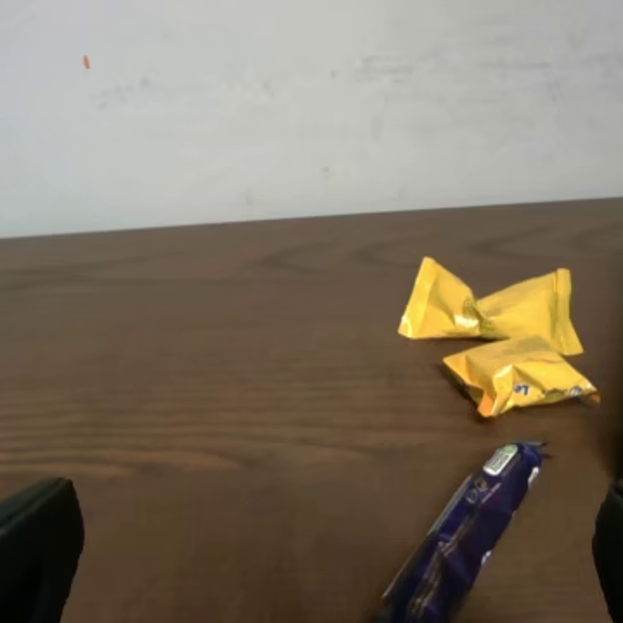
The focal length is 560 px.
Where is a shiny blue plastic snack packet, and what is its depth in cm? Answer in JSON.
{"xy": [430, 587], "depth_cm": 21.5}
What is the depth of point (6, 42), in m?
0.513
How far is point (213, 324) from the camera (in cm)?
43.7
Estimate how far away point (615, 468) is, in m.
0.301
